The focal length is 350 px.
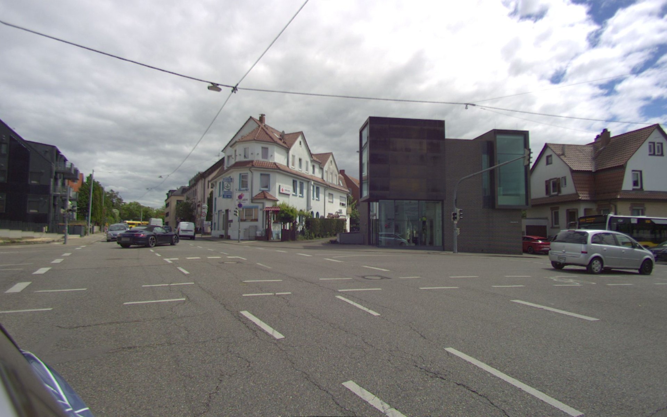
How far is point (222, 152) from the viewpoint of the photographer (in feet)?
135

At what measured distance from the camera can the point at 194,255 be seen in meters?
15.2

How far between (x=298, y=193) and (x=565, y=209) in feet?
89.5

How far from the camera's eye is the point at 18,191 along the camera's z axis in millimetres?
36965

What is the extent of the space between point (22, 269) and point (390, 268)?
439 inches

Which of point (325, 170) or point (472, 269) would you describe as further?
point (325, 170)

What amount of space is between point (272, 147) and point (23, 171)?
2696cm

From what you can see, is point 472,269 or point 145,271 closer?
point 145,271

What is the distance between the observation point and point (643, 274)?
1281 cm

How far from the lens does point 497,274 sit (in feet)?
36.2

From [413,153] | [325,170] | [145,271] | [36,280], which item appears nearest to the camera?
[36,280]

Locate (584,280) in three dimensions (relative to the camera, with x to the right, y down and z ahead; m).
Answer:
(7.70, 2.13, 10.42)

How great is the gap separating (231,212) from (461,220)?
23.1m

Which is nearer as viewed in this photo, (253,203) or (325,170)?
(253,203)

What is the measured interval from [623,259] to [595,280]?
3590 mm

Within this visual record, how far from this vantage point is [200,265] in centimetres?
1103

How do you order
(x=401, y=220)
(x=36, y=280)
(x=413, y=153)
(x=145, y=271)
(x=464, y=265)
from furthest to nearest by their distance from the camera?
(x=401, y=220), (x=413, y=153), (x=464, y=265), (x=145, y=271), (x=36, y=280)

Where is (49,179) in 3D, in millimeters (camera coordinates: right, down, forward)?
(-30859, -2980, 38392)

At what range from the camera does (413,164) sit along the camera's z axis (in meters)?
26.6

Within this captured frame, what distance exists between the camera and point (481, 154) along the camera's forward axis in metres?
27.9

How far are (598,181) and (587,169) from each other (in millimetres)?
1291

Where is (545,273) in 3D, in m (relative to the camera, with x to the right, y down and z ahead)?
(7.43, 2.19, 11.86)

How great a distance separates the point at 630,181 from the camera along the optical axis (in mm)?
28616
